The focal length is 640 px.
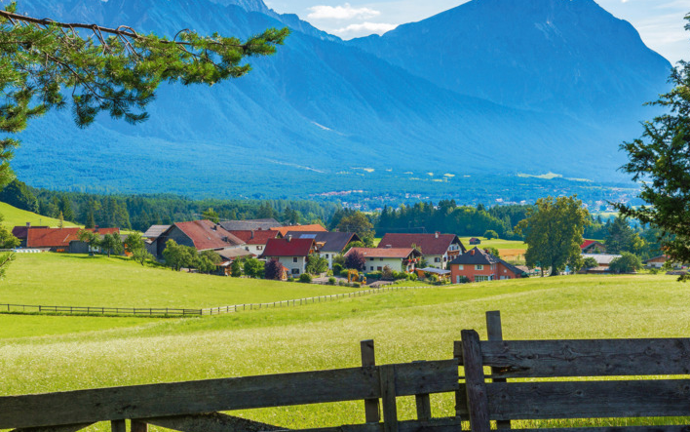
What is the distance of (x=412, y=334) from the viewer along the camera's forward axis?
28482 mm

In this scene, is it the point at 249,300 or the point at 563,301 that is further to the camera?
the point at 249,300

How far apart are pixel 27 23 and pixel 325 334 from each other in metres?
21.8

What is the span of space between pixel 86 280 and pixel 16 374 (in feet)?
198

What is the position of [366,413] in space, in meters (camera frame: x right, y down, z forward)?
(0.23, 2.07, 6.77)

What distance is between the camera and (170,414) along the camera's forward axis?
6.44m

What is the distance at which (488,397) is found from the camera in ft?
21.9

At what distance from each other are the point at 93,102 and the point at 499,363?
830cm

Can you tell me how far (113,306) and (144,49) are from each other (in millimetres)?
53577

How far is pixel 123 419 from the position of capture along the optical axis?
6.48 meters

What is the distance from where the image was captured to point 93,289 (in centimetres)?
7063

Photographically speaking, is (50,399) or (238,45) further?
(238,45)

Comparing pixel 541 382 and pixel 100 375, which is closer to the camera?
pixel 541 382

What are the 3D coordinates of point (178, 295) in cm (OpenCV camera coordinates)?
(-1774, 852, 6898)

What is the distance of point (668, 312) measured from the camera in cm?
3335

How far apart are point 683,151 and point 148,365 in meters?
17.2

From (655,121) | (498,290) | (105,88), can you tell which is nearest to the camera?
(105,88)

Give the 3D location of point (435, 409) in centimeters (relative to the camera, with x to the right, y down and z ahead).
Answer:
(192, 411, 1373)

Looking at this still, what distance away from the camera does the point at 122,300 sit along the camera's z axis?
211 feet

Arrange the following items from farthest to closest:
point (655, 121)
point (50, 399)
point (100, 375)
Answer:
point (100, 375) > point (655, 121) > point (50, 399)

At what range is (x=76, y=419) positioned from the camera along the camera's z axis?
6.43 metres

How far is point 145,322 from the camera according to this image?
5169 cm

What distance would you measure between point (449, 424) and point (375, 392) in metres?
0.82
